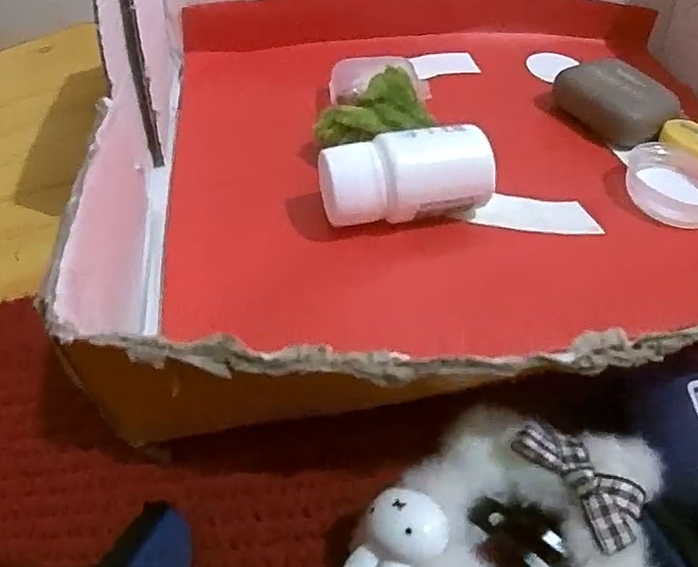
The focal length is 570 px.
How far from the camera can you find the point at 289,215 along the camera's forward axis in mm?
171

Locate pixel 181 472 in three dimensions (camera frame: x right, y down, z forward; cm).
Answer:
(-3.9, 4.2, 12.0)

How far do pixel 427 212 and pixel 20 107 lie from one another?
0.234 m

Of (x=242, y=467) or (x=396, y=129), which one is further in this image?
(x=396, y=129)

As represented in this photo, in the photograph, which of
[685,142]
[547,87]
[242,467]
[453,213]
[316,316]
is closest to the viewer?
[242,467]

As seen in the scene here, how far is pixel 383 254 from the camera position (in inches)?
6.23

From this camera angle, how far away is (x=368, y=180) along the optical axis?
15.3 centimetres

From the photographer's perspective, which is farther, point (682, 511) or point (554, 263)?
point (554, 263)

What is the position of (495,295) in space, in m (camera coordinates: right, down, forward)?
(0.039, 0.003, 0.147)

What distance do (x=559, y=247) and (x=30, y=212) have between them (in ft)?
0.625

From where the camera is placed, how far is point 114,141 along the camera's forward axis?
0.140m

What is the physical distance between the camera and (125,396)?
0.101 metres

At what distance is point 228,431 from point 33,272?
9.9 cm

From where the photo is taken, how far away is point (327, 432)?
12.6 centimetres

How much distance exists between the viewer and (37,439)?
12.4 cm

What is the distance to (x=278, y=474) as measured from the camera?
11.9 cm

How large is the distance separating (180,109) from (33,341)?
11.6 centimetres

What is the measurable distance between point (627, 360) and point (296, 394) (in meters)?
0.060

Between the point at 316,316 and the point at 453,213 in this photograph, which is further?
the point at 453,213

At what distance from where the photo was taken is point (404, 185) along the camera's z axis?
15.3 cm

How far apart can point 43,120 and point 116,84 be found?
126mm

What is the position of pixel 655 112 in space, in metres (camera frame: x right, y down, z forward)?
(0.124, -0.075, 0.201)

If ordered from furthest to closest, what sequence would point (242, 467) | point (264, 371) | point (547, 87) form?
point (547, 87) > point (242, 467) > point (264, 371)
